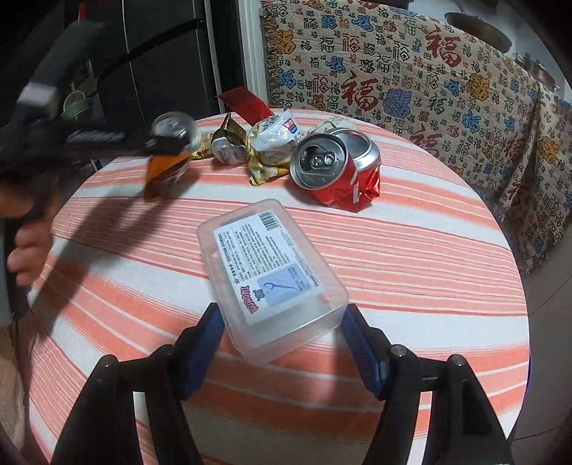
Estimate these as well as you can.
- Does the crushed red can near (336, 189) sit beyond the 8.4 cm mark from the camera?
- Yep.
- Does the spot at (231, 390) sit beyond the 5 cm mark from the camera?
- Yep.
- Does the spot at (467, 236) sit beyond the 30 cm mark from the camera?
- Nope.
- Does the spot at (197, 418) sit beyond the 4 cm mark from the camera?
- Yep.
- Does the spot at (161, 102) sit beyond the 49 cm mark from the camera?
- Yep.
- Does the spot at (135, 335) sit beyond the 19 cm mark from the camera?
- Nope.
